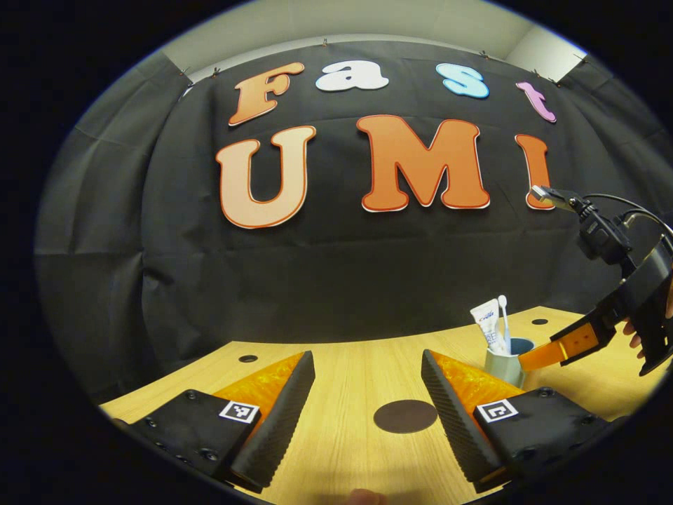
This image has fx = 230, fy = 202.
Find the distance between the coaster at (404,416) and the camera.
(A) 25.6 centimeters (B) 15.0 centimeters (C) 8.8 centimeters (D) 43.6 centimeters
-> A
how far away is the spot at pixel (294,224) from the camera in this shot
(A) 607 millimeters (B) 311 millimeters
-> A
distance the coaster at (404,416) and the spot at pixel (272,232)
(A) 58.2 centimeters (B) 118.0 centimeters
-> A
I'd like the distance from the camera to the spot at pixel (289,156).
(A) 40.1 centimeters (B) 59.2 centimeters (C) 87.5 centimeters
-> B
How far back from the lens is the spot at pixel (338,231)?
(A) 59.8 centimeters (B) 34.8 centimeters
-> A
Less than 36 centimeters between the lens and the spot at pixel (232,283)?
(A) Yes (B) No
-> B
